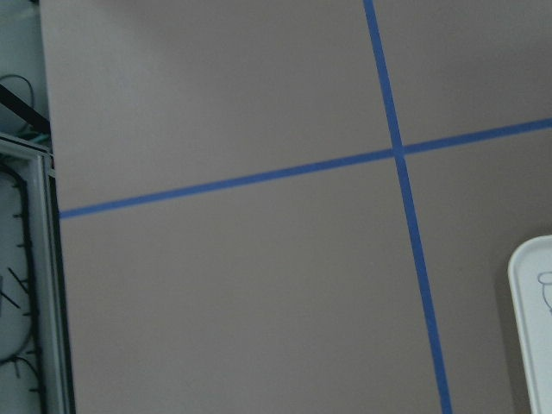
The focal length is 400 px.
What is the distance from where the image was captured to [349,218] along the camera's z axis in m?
0.417

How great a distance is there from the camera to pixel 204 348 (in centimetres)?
42.8

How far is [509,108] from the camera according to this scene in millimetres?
403

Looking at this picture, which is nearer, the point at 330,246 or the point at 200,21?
the point at 330,246

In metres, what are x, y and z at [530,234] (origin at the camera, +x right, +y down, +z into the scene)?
(0.249, 0.024, 0.391)

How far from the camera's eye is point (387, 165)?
41.6cm

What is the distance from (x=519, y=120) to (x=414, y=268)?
0.182 meters

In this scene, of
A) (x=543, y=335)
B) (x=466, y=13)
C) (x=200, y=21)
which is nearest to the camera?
(x=543, y=335)

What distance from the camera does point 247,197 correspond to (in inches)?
17.09

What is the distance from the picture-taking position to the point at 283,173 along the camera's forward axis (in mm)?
430

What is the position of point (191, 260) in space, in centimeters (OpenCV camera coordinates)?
(-9.3, 5.5, 43.7)

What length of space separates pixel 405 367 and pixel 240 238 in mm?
212

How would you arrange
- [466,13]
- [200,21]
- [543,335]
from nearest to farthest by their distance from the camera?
1. [543,335]
2. [466,13]
3. [200,21]

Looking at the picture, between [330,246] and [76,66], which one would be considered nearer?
[330,246]

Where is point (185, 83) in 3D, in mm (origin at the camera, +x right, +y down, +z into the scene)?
(-103, -143, 454)

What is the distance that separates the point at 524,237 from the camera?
39.2cm

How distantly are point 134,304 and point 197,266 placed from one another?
0.268 ft

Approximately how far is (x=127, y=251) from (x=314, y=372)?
0.241 meters

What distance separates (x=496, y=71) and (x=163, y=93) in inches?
14.03

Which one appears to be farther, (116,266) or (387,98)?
(116,266)

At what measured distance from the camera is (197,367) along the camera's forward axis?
1.400ft

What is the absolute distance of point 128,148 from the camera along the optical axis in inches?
18.02

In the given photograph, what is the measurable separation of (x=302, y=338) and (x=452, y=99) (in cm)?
29.0
